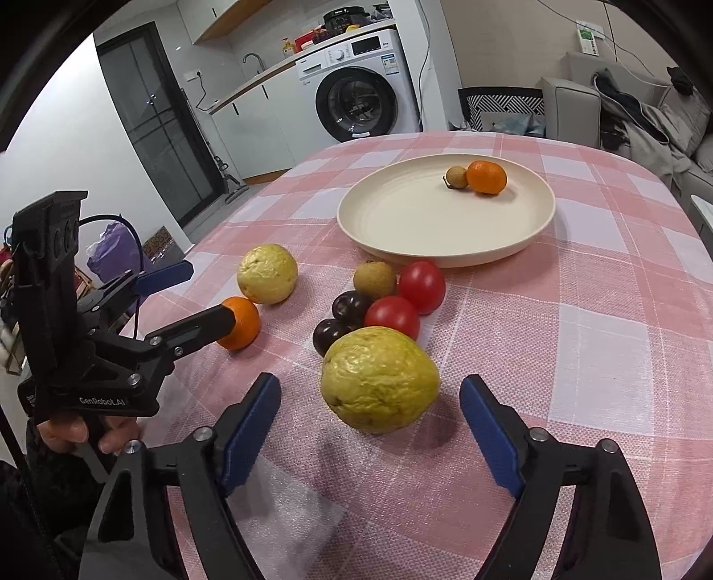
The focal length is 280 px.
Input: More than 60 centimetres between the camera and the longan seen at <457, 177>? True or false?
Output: false
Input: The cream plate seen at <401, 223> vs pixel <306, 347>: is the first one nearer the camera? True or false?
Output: false
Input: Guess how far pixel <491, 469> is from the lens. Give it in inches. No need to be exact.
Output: 3 inches
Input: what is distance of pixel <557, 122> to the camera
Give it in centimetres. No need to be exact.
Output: 65 centimetres
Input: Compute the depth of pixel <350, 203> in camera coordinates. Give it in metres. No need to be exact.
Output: 0.26 metres
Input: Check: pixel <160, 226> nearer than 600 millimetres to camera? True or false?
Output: false
